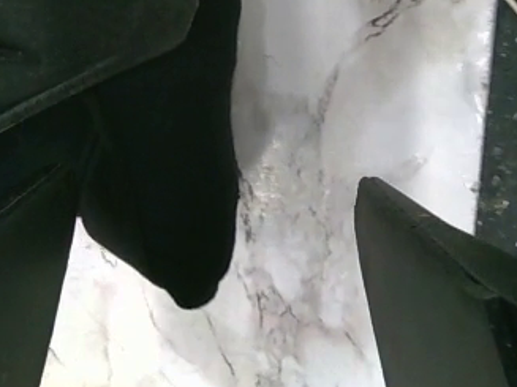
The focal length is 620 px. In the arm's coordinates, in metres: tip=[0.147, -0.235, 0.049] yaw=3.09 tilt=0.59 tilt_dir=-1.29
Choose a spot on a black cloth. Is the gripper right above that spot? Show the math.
Black cloth: at (146, 138)
Going straight down, the gripper lands at: (202, 192)
Error right in the picture ≈ -0.012 m
Error up in the picture ≈ 0.014 m
Picture right, in the arm's axes = (cos(yaw), sin(yaw)) = (cos(3.09), sin(3.09)) = (-0.999, 0.052)
Picture up, in the arm's axes = (-sin(yaw), cos(yaw)) = (-0.052, -0.999)
Move = error right × picture right + error up × picture up = -0.012 × (-0.999, 0.052) + 0.014 × (-0.052, -0.999) = (0.011, -0.015) m
Goal = tip + move = (0.147, -0.235) + (0.011, -0.015) = (0.158, -0.250) m
Distance to move = √(0.011² + (-0.015)²) = 0.019 m
Lined up (within 0.02 m)? 0.019 < 0.02, so yes
